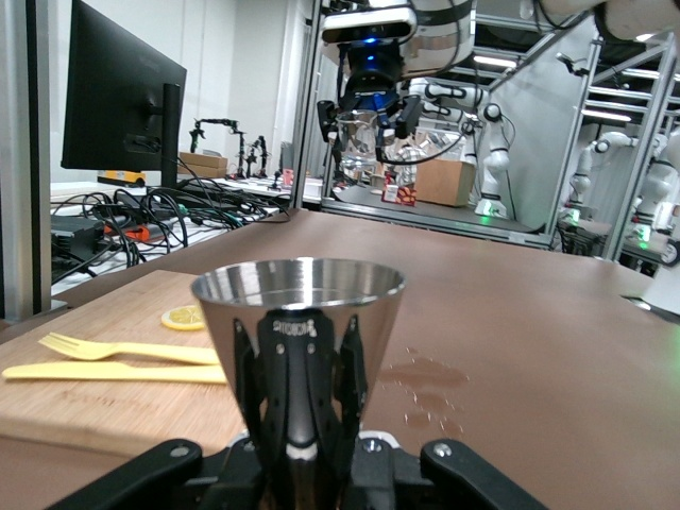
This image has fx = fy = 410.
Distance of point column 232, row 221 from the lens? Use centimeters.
109.2 cm.
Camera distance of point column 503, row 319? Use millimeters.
Somewhere near 644 mm.
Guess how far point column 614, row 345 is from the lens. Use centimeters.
60.0 cm.
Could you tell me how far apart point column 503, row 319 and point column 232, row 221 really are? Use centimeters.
The distance is about 73.4 cm.
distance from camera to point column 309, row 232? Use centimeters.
Looks like 114.9 cm.
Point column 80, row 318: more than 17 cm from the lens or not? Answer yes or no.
yes
